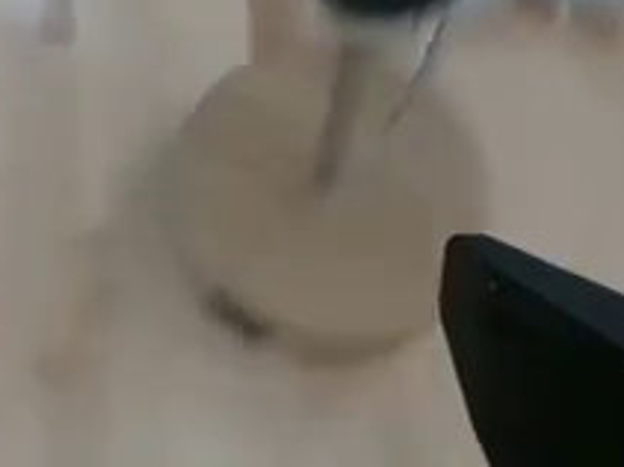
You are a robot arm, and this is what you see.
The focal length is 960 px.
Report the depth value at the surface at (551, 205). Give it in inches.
About 19.5 in from the camera.

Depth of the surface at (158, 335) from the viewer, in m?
Roughly 0.446 m from the viewpoint.

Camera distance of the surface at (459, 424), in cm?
Its depth is about 44.9 cm.

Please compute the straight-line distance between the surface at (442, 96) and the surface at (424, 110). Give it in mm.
Estimated: 16 mm.

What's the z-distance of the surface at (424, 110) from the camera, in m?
I'd say 0.506 m.

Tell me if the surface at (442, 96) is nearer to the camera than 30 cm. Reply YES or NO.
NO

